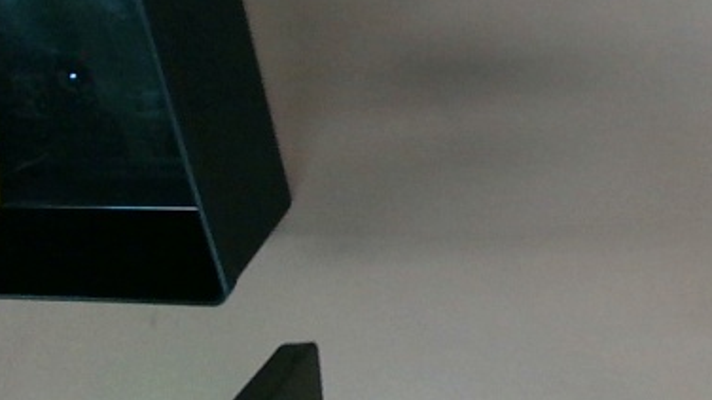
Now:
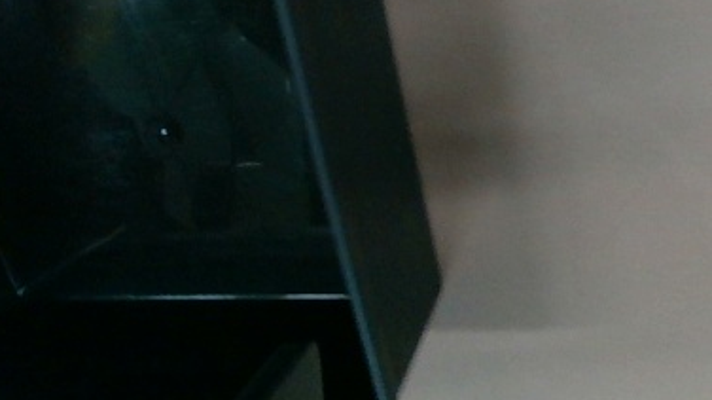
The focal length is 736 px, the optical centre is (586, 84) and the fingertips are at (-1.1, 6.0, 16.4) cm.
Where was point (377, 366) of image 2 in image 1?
[218, 256]
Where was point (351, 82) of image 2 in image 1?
[202, 45]
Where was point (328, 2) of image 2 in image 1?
out of view
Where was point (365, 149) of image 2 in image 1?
[214, 97]
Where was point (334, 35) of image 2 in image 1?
[185, 9]
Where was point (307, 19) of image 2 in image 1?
out of view
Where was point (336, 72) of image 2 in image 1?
[186, 38]
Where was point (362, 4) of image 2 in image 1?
out of view
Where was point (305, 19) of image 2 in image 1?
out of view
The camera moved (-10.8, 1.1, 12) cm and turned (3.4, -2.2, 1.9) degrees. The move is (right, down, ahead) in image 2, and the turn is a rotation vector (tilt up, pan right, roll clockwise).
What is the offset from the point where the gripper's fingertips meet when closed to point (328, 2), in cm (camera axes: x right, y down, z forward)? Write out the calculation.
In image 1: out of view, so can't triangulate
Depth: about 30.3 cm
Right of the camera = (x - centre x) * depth / focal length = (328 - 586) * 30.3 / 736 = -10.6 cm
Down from the camera = (y - centre y) * depth / focal length = (2 - 84) * 30.3 / 736 = -3.4 cm
Offset = (right, down, depth) - fingertips = (-10.6, -3.4, 30.3) - (-1.1, 6.0, 16.4) = (-9.5, -9.4, 13.9) cm
Is that point where the fingertips would close? no
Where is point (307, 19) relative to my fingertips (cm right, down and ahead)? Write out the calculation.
In image 1: out of view, so can't triangulate
Depth: about 28.3 cm
Right of the camera = (x - centre x) * depth / focal length = (307 - 586) * 28.3 / 736 = -10.7 cm
Down from the camera = (y - centre y) * depth / focal length = (19 - 84) * 28.3 / 736 = -2.5 cm
Offset = (right, down, depth) - fingertips = (-10.7, -2.5, 28.3) - (-1.1, 6.0, 16.4) = (-9.6, -8.5, 11.9) cm
Is that point where the fingertips would close? no
